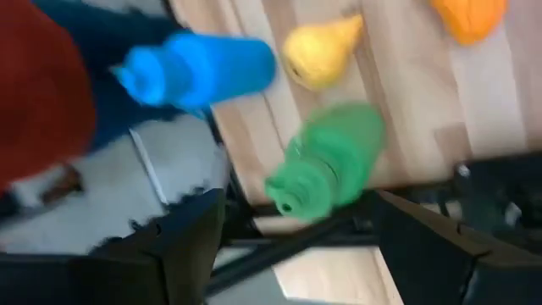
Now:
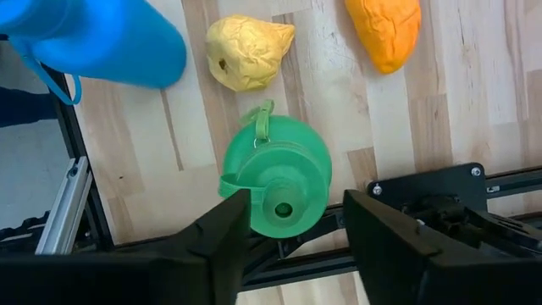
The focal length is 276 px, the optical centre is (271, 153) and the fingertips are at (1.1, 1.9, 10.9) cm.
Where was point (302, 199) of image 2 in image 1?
[308, 198]
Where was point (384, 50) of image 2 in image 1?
[459, 23]
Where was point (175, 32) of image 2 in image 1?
[261, 46]
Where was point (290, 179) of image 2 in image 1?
[302, 185]
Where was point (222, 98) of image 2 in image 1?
[307, 92]
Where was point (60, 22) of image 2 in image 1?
[180, 86]
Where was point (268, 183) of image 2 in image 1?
[288, 187]
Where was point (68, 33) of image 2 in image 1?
[186, 89]
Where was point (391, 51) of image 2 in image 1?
[467, 23]
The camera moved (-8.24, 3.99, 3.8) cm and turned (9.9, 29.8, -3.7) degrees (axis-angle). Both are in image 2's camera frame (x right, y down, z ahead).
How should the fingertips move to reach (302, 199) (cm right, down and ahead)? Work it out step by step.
Match in image 1: (308, 198)
Lens distortion: small
Without the rotation = (308, 198) rotated by (-9.9, -29.8, 3.7) degrees = (151, 253)
Disparity in x = 151 − 302 = -151 px
Pixels from centre = 151 − 271 = -120 px
Depth = (focal length × move right − pixels from centre × move ahead) / disparity = (276 × (-8.24) − (-120) × 3.8) / (-151) = (-2274.24 − (-456)) / (-151) = -1818.24 / (-151) = 12.0 cm
Right of the camera = (x − centre x) × depth / focal length = (302 − 271) × 12.0 / 276 = 1.3 cm
Down from the camera = (y − centre y) × depth / focal length = (199 − 153) × 12.0 / 276 = 2.0 cm
From the fingertips = (right, down, depth) − fingertips = (1.3, 2.0, 12.0) − (1.1, 1.9, 10.9) = (0.2, 0.1, 1.1) cm
If I closed now, would that point be between the fingertips? maybe
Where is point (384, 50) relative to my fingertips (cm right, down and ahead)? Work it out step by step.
Match in image 1: (459, 23)
Lens distortion: small
Without the rotation = (459, 23) rotated by (-9.9, -29.8, 3.7) degrees = (292, 100)
Disparity in x = 292 − 384 = -92 px
Pixels from centre = 292 − 271 = 21 px
Depth = (focal length × move right − pixels from centre × move ahead) / disparity = (276 × (-8.24) − 21 × 3.8) / (-92) = (-2274.24 − 79.8) / (-92) = -2354.04 / (-92) = 25.6 cm
Right of the camera = (x − centre x) × depth / focal length = (384 − 271) × 25.6 / 276 = 10.5 cm
Down from the camera = (y − centre y) × depth / focal length = (50 − 153) × 25.6 / 276 = -9.6 cm
From the fingertips = (right, down, depth) − fingertips = (10.5, -9.6, 25.6) − (1.1, 1.9, 10.9) = (9.4, -11.5, 14.7) cm
If I closed now, would that point be between the fingertips? no
